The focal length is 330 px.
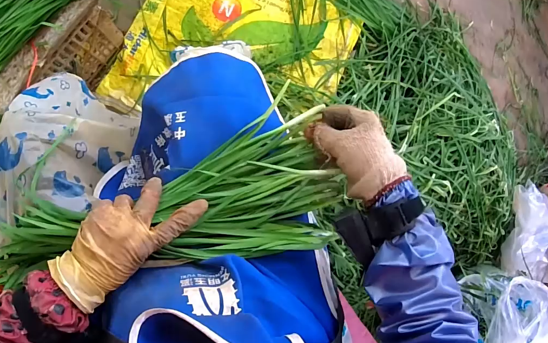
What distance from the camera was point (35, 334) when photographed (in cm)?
22.9

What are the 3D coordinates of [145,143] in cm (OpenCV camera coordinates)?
(-19.9, -4.3, 48.7)

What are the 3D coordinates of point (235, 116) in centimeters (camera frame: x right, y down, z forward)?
(-4.3, -6.3, 37.8)

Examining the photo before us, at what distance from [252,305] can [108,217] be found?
6.33 inches

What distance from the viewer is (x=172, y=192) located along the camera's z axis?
13.50 inches

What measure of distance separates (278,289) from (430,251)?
6.48 inches

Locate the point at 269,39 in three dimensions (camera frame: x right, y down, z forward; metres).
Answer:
(-0.003, -0.339, 0.816)

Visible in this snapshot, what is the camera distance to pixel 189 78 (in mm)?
387

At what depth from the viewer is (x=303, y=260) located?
41.0cm

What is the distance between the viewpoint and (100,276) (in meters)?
0.279

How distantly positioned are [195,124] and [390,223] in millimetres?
243

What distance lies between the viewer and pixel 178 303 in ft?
0.907

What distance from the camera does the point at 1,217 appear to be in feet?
0.999

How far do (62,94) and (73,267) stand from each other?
1.145 feet

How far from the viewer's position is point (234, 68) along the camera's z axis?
0.392 m

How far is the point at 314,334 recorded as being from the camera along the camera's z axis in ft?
0.990

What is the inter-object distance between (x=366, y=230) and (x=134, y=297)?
0.834 feet
